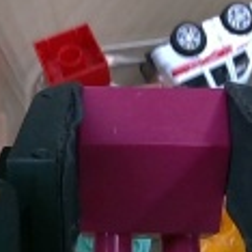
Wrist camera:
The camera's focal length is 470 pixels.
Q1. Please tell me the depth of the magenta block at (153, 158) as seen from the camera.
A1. 9.4 cm

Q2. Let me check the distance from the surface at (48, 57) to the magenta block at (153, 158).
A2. 16.7 cm

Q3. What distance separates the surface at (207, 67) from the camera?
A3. 22.5 cm

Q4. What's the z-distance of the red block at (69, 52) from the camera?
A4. 24.4 cm

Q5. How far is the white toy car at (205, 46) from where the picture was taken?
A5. 22.4 cm

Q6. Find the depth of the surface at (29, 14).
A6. 28.4 cm

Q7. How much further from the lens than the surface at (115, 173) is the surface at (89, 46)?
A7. 15.3 cm

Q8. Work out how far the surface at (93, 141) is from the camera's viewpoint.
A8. 9.4 cm

